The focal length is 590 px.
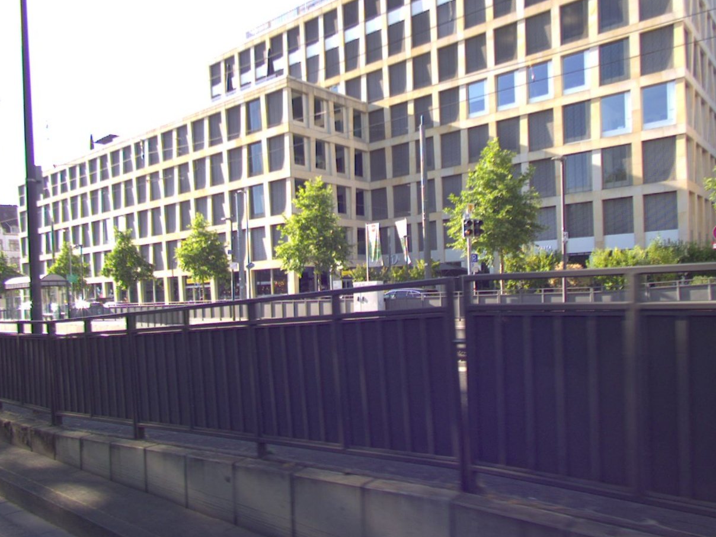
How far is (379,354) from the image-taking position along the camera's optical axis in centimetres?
1337

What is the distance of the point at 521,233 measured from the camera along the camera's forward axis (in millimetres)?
30002

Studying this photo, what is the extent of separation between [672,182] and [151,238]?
49.5 metres

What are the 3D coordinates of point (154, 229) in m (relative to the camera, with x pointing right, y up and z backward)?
(-22.11, 4.13, -63.78)

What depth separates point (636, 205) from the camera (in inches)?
1703

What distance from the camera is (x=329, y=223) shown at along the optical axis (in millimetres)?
39822

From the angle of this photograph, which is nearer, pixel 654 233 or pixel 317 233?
pixel 317 233

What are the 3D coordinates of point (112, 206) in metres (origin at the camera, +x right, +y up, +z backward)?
(-29.07, 7.07, -69.34)

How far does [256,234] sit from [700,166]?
118 feet

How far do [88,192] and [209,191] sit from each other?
24296 mm

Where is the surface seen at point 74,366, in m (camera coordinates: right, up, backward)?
(-2.49, -0.83, -5.07)

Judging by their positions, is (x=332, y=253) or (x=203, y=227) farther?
(x=203, y=227)

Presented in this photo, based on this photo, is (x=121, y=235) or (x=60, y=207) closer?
(x=121, y=235)

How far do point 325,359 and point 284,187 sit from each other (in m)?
38.8

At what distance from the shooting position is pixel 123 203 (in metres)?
67.6

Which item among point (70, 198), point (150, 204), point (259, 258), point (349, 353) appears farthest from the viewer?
point (70, 198)

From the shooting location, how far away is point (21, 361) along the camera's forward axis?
18.9 feet

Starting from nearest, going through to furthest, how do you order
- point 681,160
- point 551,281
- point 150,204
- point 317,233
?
point 551,281
point 317,233
point 681,160
point 150,204

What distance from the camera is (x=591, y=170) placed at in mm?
45443

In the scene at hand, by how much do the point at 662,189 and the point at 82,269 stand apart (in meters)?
56.1

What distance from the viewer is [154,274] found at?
63.1 meters

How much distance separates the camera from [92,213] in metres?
72.6

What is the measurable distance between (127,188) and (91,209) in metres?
8.86
